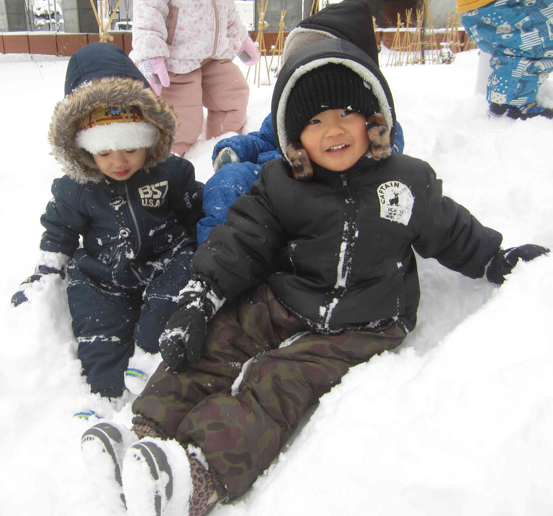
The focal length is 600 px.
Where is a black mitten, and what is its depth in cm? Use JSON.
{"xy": [188, 327], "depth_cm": 113.8}
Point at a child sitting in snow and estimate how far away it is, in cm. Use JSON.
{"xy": [117, 217], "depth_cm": 141.4}
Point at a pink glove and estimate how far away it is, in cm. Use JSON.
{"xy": [155, 72], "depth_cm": 196.9}
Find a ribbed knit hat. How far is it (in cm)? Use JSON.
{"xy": [326, 96], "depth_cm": 115.3}
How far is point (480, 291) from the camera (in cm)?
130.3
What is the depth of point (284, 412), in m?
1.09
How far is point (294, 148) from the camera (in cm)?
120.2
